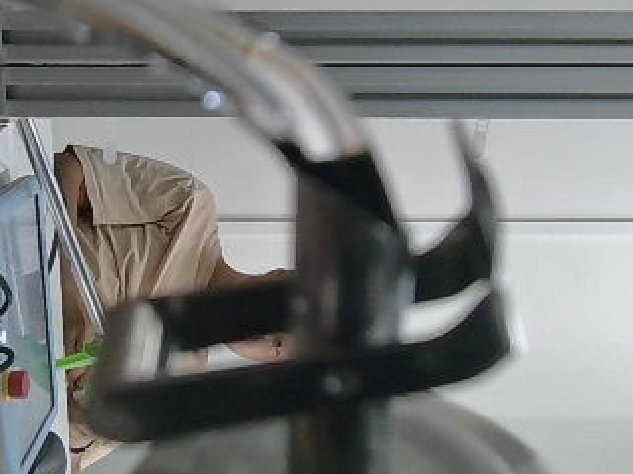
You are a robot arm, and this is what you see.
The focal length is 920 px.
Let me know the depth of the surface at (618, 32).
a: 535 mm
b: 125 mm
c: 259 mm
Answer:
a
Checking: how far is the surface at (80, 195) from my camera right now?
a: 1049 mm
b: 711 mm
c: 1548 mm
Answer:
c
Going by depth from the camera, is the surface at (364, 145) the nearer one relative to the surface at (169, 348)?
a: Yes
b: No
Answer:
a
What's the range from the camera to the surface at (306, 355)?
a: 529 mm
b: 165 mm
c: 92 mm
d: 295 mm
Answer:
b
